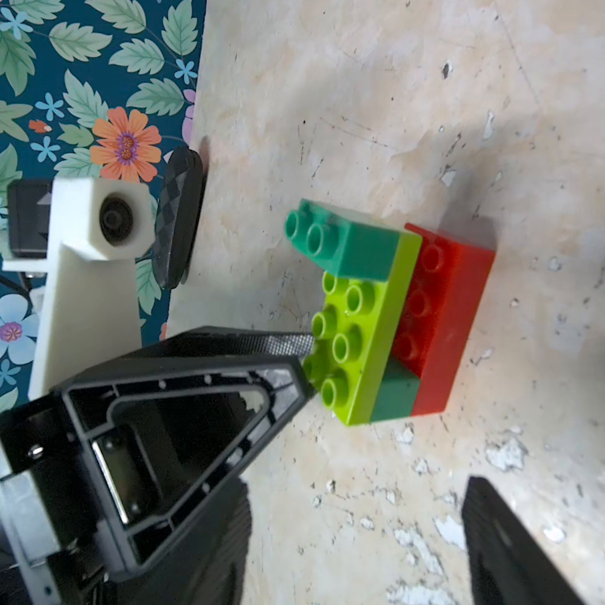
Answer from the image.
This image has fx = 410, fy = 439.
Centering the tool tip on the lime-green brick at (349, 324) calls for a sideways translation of 0.1 cm right.
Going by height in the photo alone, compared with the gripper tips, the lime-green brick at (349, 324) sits higher.
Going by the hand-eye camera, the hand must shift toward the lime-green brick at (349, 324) up.
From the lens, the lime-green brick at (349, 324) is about 13.6 cm away.
